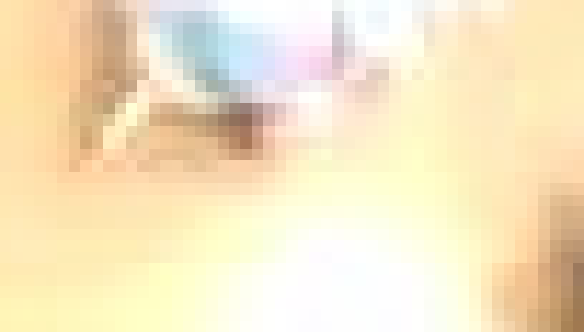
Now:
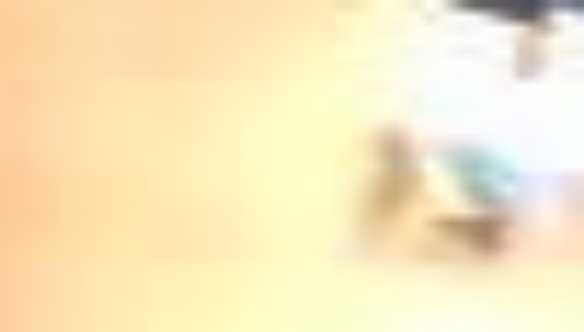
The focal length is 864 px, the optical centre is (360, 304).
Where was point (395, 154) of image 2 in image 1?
[127, 30]
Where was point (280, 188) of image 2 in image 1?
out of view
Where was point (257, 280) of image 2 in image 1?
out of view
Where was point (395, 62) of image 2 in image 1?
out of view
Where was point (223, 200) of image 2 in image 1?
out of view
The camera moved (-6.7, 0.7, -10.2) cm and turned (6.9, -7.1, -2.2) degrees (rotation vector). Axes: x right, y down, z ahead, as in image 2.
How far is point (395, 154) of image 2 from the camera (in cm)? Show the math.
Same point in image 1: (127, 30)
Lens distortion: too large to triangulate
Depth by eye ≈ 45.2 cm
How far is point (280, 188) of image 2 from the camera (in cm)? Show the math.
Same point in image 1: out of view, so can't triangulate
Depth by eye ≈ 42.7 cm
